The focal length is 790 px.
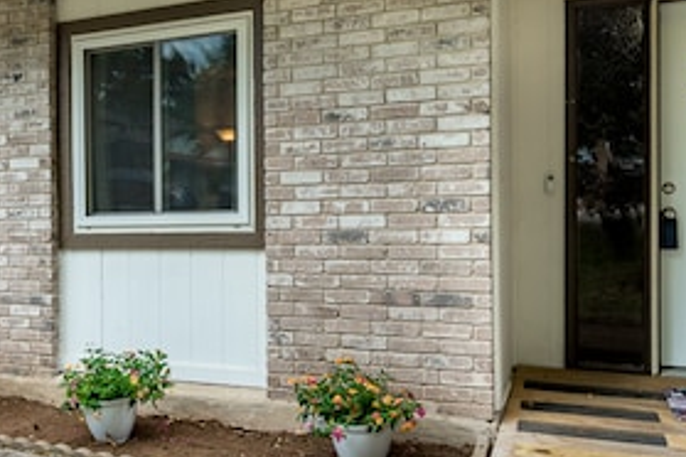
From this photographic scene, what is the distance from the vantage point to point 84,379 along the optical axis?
3.91 m

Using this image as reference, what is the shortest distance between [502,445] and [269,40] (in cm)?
224

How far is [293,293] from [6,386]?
201 cm

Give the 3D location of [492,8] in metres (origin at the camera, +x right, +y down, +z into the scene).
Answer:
(0.68, -1.04, 3.81)

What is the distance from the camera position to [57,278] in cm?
461

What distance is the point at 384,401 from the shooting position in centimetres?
362

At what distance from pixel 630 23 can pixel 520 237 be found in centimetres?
137

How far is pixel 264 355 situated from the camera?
429 centimetres

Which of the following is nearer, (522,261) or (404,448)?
(404,448)

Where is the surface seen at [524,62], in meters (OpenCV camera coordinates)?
(1.06, -1.01, 4.93)

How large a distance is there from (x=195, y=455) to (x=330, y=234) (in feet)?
4.14

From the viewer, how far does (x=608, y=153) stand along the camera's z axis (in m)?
4.85

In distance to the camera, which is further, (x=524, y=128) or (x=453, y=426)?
(x=524, y=128)

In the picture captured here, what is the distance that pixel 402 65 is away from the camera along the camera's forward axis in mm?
3852

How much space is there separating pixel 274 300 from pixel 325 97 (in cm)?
109

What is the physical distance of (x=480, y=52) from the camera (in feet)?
12.3

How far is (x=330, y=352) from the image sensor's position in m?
4.04

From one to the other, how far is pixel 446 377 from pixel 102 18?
2.75 m

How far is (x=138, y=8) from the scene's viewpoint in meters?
4.35

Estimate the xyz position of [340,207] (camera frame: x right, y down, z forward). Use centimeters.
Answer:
(-3, -11, 399)
